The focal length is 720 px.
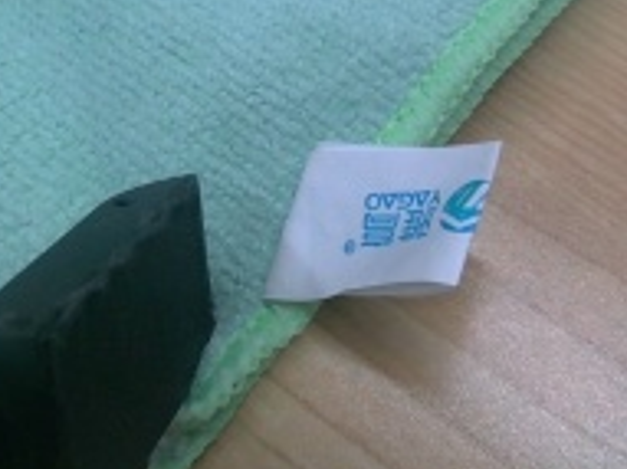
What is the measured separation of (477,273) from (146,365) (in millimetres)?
49

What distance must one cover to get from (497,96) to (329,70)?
3.0 centimetres

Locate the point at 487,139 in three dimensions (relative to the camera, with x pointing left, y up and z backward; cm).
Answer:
(-2.8, 1.5, -11.2)

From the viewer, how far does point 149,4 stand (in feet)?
0.370

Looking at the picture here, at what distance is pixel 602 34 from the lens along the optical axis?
116 mm

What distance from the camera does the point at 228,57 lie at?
10.6 cm

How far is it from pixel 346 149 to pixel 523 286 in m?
0.034

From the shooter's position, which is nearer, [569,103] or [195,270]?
[195,270]

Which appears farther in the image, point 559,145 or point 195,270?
point 559,145

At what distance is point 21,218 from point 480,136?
67 millimetres

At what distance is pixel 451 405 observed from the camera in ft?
0.317

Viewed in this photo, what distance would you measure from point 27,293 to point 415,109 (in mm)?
61

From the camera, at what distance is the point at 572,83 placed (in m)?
0.113

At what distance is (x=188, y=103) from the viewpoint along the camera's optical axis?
104 millimetres

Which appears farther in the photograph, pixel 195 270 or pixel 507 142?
pixel 507 142

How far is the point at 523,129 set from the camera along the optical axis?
0.365 feet

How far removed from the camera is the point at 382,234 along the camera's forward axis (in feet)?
0.302

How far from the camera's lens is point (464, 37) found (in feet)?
0.362

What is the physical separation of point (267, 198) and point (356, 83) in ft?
0.071

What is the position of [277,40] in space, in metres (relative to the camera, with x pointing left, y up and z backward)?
(0.005, 0.029, -0.107)

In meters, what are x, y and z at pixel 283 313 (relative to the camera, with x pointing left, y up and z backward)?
(0.004, -0.010, -0.100)
